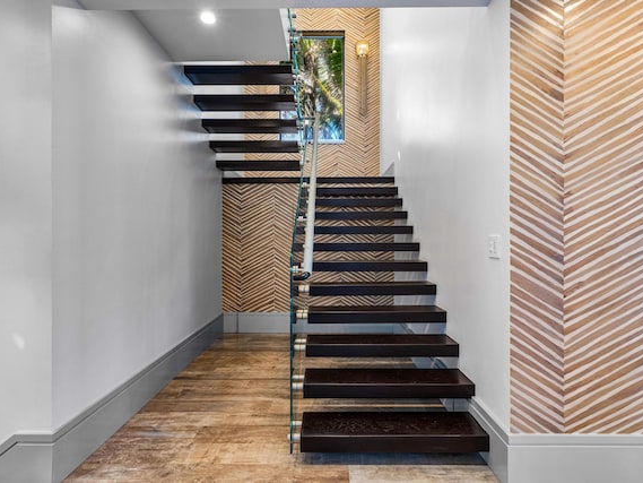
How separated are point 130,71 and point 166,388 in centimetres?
267

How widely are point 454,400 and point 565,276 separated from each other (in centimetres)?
123

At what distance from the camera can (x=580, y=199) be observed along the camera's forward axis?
2375 mm

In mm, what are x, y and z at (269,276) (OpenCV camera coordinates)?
(-761, 513, 6653)

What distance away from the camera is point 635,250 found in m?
2.35

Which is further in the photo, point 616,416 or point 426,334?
point 426,334

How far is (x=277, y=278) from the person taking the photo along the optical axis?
262 inches

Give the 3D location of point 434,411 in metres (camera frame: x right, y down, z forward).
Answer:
(0.77, 1.16, 3.10)

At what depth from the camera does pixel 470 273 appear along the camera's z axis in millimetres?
3059

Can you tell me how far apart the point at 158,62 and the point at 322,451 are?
3444 mm

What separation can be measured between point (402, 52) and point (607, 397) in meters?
4.58

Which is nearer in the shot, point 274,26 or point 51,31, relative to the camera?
point 51,31

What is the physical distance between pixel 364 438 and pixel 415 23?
430 cm

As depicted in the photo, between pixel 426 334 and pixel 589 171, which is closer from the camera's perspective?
pixel 589 171

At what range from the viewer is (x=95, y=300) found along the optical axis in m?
2.93

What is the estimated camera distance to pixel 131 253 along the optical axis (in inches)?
137

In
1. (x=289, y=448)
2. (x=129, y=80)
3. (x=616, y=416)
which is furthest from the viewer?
(x=129, y=80)

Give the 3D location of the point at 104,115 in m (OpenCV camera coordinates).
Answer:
(-1.46, -0.84, 3.05)

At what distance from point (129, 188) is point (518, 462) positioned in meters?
3.13

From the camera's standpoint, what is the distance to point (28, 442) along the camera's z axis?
2.46 m

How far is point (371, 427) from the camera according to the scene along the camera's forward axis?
9.24ft

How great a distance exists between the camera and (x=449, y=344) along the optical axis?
10.8ft

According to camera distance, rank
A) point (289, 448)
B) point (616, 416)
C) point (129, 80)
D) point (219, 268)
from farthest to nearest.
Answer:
1. point (219, 268)
2. point (129, 80)
3. point (289, 448)
4. point (616, 416)
